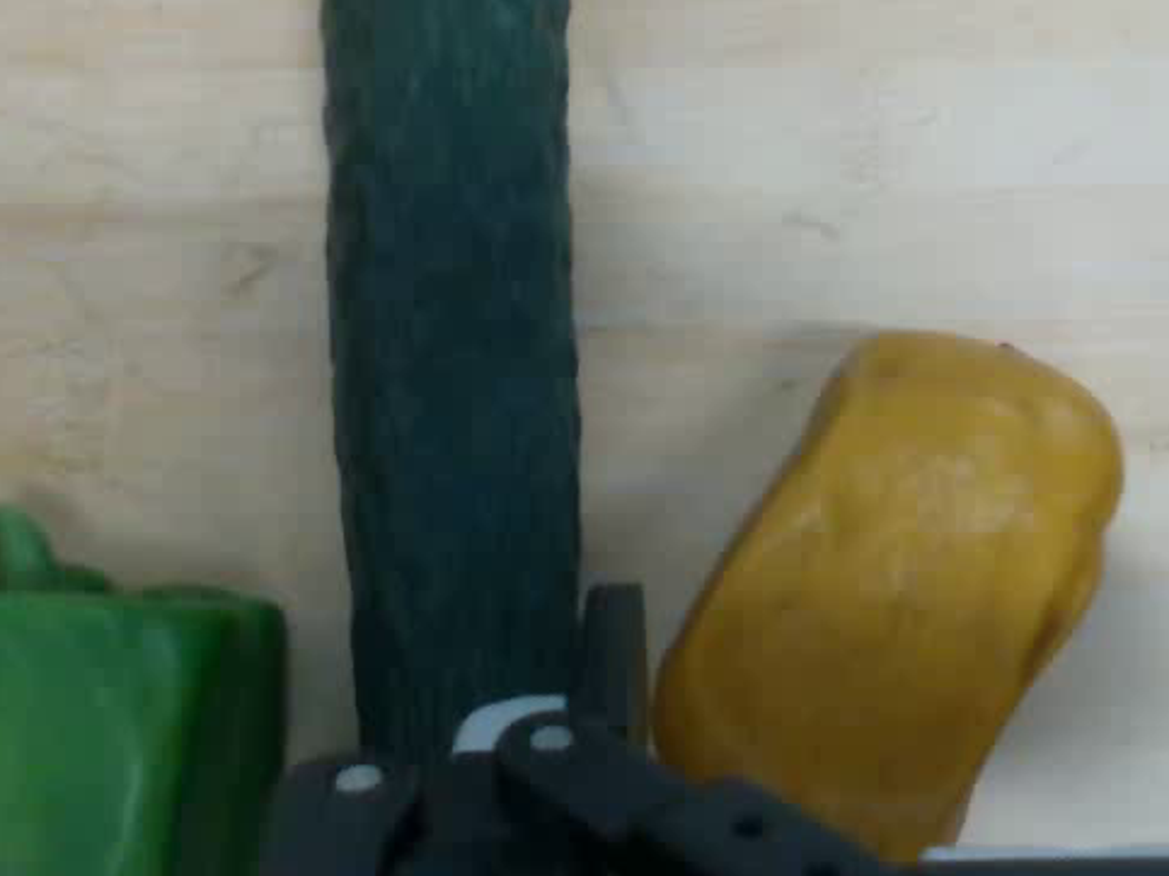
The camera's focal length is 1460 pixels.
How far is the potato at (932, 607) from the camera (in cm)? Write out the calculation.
Actual size ≈ 4.7 cm
Edges: (756, 506), (1042, 670)
Size in the image = √((1042 - 756)² + (670 - 506)²) = 330 px
Distance from the camera = focal length × actual size / size in the image = 1460 × 4.7 / 330 = 20.8 cm
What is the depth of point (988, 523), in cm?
21.1
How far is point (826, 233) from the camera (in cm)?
26.6
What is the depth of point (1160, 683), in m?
0.256
